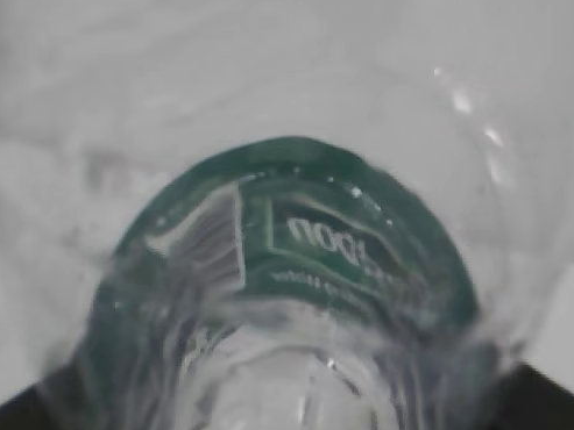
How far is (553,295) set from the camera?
1.401ft

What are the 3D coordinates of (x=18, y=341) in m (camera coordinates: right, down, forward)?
(-0.173, 0.081, 0.379)

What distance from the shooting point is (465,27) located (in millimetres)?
406

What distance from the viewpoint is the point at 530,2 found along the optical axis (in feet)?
1.250

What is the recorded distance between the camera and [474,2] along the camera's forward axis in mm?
395

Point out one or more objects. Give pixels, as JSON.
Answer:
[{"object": "green label", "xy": [298, 238]}, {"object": "bottle", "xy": [276, 227]}]

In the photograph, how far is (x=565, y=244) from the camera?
0.465 meters

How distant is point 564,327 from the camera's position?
39.9cm

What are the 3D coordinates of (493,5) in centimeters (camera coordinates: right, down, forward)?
(14.4, -14.7, 39.1)

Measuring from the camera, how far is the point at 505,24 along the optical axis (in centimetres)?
39.5

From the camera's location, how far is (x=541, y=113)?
16.53 inches
